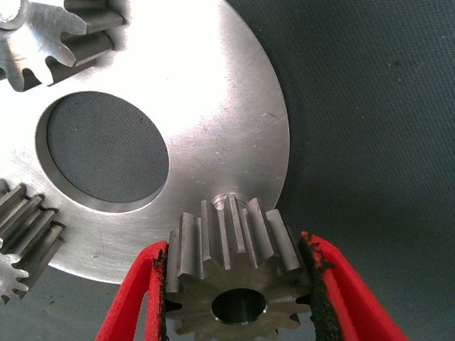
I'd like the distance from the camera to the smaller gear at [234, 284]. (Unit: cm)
8.0
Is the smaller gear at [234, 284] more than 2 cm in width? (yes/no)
yes
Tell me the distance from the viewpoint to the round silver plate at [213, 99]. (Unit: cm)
10.1
